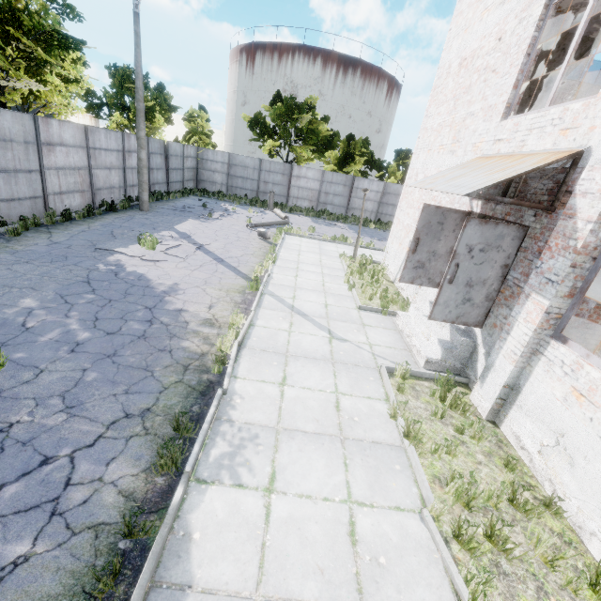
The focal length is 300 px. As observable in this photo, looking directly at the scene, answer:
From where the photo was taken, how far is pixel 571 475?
408 cm

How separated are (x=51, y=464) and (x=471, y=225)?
7278mm

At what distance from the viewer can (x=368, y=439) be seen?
4.73m

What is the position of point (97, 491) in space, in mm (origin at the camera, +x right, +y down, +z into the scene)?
(-2287, 2150, 3381)

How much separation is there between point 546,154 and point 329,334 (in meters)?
5.41

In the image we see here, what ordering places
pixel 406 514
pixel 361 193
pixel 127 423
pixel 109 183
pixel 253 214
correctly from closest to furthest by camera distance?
pixel 406 514, pixel 127 423, pixel 109 183, pixel 253 214, pixel 361 193

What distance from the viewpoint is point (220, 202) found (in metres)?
24.2

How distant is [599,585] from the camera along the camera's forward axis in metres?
3.25

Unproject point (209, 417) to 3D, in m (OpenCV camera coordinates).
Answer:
(-1.33, 1.71, 4.40)

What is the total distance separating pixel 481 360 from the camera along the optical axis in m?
6.28

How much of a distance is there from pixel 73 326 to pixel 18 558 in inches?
168

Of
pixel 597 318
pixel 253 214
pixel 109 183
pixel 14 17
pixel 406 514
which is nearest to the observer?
pixel 406 514

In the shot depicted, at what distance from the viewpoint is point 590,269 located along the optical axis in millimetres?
4414

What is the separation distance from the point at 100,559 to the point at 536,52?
36.1ft

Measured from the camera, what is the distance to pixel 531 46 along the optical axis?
646 centimetres

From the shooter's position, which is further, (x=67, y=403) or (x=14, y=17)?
(x=14, y=17)

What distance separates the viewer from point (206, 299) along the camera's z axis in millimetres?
8172

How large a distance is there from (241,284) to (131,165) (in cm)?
1353

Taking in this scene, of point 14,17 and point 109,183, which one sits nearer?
point 14,17

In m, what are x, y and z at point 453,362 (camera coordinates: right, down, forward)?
(3.45, 1.41, 6.79)

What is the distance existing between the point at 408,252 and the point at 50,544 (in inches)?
329

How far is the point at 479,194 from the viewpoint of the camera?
16.4ft

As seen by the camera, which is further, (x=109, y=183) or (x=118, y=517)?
(x=109, y=183)
